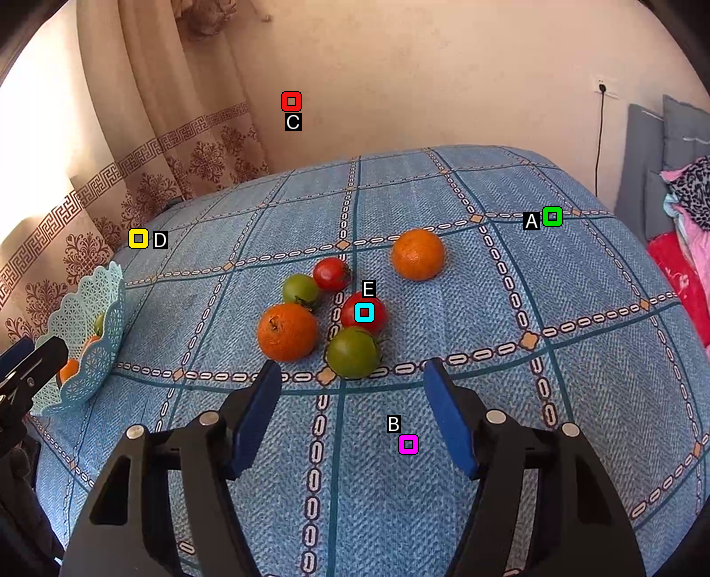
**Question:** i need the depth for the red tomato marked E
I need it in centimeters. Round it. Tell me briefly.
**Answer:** I'd estimate 16 cm.

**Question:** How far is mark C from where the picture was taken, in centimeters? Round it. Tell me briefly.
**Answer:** Maybe 84 cm.

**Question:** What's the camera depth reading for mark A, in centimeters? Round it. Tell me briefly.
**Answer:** Looks like 21 cm.

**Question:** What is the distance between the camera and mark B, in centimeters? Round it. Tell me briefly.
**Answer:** It's roughly 12 cm from the lens.

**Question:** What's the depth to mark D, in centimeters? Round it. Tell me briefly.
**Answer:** Looks like 41 cm.

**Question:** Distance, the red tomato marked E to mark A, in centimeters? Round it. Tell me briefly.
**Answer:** Approximately 21 cm.

